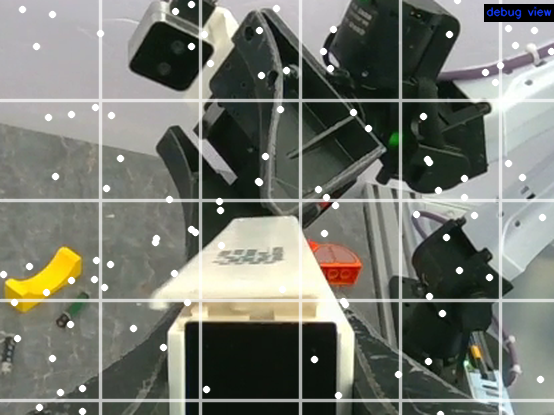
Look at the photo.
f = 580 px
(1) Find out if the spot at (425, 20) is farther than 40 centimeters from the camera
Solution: Nope.
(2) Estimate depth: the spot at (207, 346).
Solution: 9.2 centimeters.
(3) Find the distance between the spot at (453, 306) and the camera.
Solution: 54.1 centimeters.
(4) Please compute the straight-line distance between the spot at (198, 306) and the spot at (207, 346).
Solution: 1.1 centimeters.
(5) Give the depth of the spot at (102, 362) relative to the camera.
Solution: 52.4 centimeters.
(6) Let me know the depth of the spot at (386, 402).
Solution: 8.0 centimeters.
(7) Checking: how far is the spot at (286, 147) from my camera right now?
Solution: 26.5 centimeters.
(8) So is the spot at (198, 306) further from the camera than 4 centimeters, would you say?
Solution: Yep.
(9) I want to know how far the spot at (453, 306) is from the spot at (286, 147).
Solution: 34.1 centimeters.
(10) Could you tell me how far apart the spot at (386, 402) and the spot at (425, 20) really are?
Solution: 30.7 centimeters.
